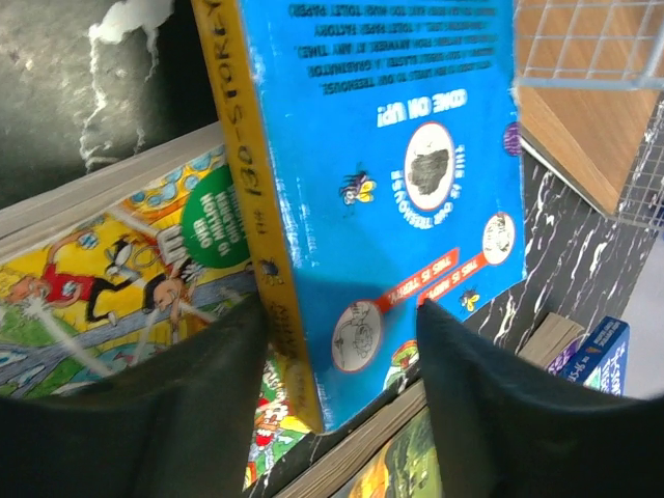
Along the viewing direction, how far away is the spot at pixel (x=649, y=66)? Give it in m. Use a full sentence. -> The depth of the spot at pixel (x=649, y=66) is 0.152 m.
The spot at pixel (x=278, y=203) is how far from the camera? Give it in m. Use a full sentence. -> In this image, the depth of the spot at pixel (x=278, y=203) is roughly 0.112 m.
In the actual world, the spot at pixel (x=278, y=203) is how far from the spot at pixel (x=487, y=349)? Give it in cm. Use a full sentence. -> The real-world distance between the spot at pixel (x=278, y=203) and the spot at pixel (x=487, y=349) is approximately 6.0 cm.
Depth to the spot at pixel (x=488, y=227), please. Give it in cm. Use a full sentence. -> From where the picture was taken, the spot at pixel (x=488, y=227) is about 18.4 cm away.
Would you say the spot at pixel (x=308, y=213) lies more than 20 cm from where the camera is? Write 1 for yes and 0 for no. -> 0
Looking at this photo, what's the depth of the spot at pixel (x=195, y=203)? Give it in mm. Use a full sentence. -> The camera is separated from the spot at pixel (x=195, y=203) by 118 mm.
